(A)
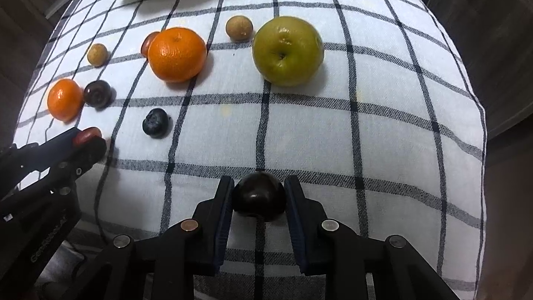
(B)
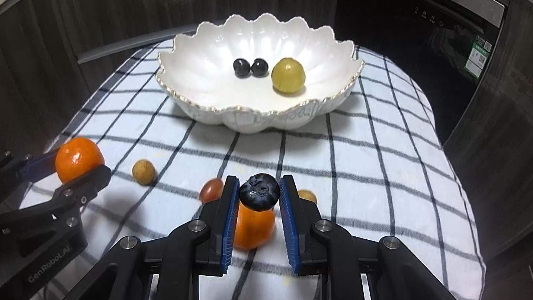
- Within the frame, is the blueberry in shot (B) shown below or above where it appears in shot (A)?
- below
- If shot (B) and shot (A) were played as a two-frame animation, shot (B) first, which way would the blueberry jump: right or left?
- left
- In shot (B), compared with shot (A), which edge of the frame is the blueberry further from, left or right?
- left
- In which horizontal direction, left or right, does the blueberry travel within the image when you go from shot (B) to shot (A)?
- left
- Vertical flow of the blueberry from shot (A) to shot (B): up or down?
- down
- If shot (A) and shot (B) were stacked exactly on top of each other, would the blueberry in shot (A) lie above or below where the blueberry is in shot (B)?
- above
